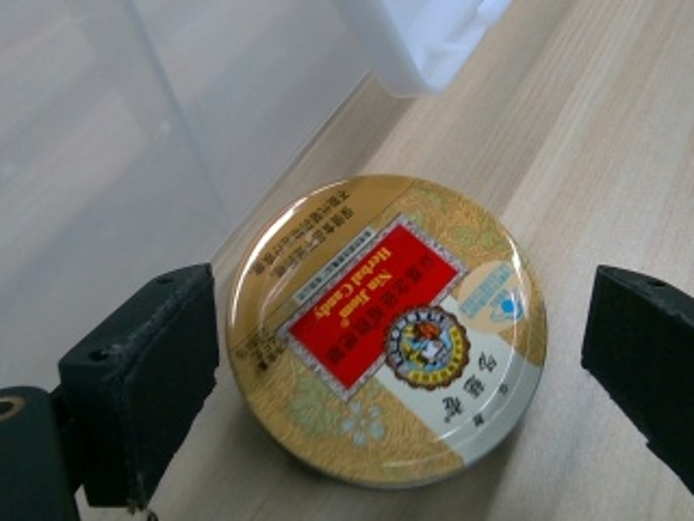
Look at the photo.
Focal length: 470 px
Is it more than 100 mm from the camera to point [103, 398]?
No.
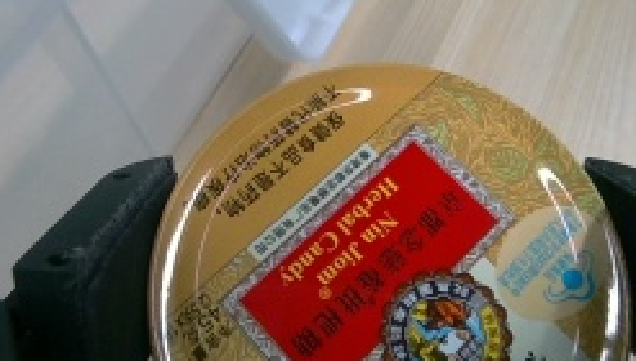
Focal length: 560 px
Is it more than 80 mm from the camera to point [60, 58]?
Yes.
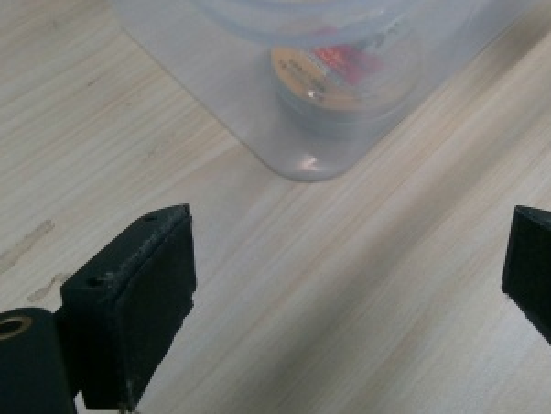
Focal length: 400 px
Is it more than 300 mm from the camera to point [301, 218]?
No.
